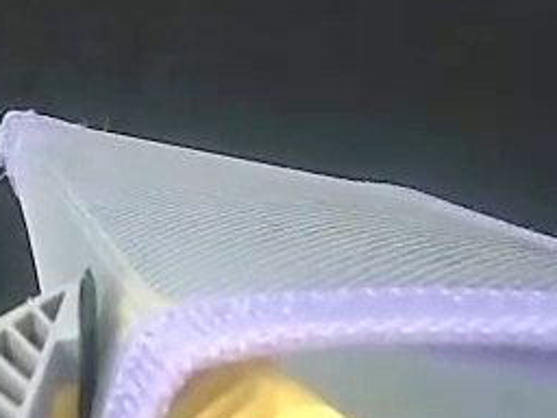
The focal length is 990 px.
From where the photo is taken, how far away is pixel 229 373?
0.112m

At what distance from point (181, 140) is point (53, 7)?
8.0cm

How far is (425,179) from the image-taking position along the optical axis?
0.351 meters

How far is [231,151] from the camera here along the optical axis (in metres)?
0.349

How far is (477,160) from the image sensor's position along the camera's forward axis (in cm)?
35.7

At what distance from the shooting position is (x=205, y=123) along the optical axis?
0.354 m

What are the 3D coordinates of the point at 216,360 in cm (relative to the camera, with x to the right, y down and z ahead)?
(-0.7, 1.7, 11.1)

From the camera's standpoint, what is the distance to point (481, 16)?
0.393 m

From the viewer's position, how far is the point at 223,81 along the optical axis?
36.4cm

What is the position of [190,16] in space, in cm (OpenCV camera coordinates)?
(-3.4, -7.5, 37.9)

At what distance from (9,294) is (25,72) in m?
0.090

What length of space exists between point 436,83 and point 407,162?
38 mm

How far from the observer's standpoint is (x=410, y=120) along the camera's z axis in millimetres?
364
